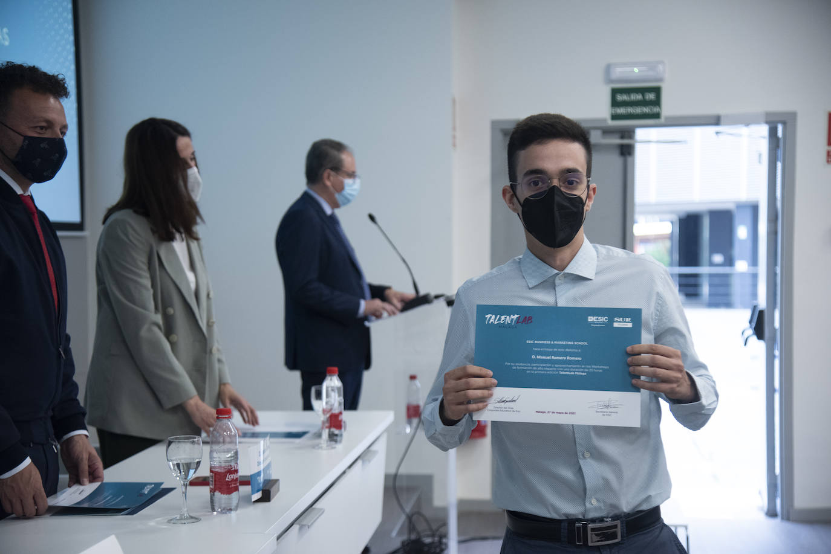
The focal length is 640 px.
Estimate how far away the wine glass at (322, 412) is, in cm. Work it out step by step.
Opposite edges: (318, 385), (330, 447)
Actual size ≈ 20.6 cm
Size in the image = √((330 − 318)² + (447 − 385)²) = 63 px
Depth = focal length × actual size / size in the image = 640 × 20.6 / 63 = 209.3 cm
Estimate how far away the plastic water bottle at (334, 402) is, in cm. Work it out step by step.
Opposite edges: (332, 367), (332, 447)
Actual size ≈ 26.4 cm
Size in the image = 447 − 367 = 80 px
Depth = focal length × actual size / size in the image = 640 × 26.4 / 80 = 211.2 cm
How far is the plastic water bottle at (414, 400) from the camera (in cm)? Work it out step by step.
Opposite edges: (413, 374), (411, 432)
Actual size ≈ 26.4 cm
Size in the image = √((413 − 411)² + (432 − 374)²) = 58 px
Depth = focal length × actual size / size in the image = 640 × 26.4 / 58 = 291.3 cm
